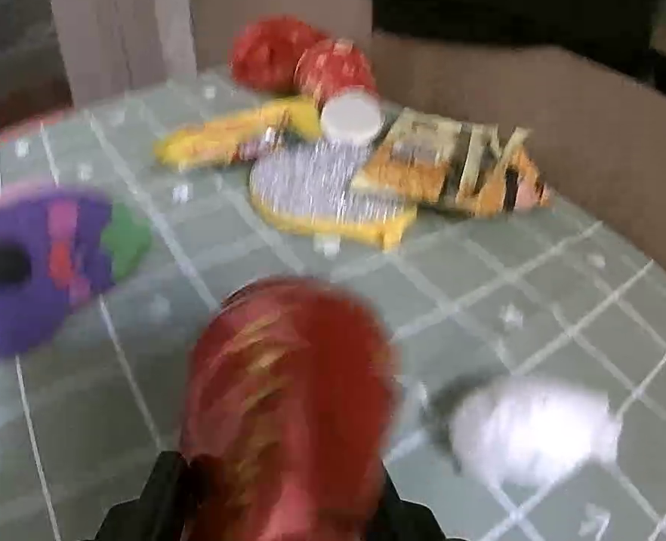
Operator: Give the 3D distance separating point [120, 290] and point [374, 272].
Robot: 130 mm
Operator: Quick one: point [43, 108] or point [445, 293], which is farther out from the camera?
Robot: Point [43, 108]
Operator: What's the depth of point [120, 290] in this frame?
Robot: 218 mm
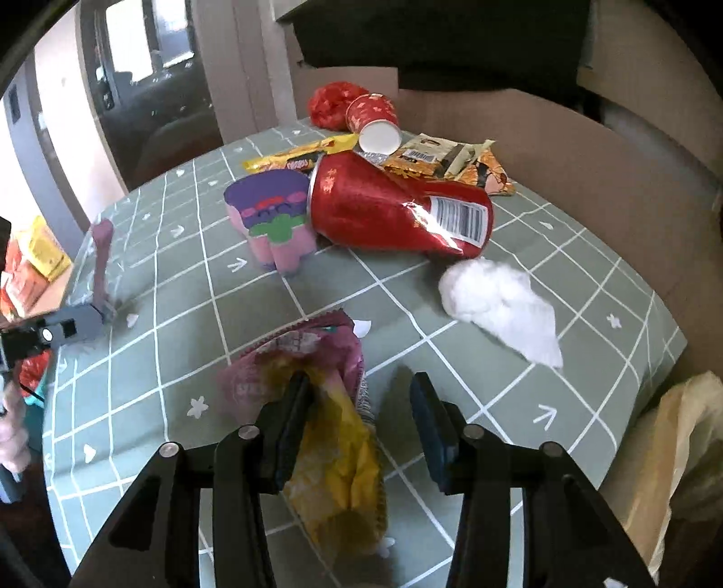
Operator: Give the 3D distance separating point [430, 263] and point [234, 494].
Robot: 164 mm
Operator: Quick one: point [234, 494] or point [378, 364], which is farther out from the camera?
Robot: Point [378, 364]
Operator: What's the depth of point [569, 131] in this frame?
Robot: 169 mm
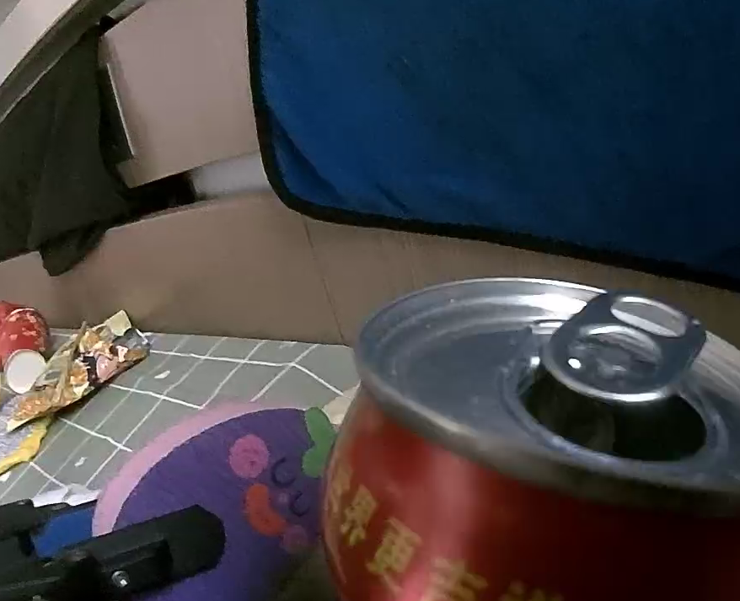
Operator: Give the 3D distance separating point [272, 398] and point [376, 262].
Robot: 101 mm
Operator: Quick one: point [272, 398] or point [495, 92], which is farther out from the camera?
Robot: Point [272, 398]
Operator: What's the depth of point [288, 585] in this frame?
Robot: 156 mm
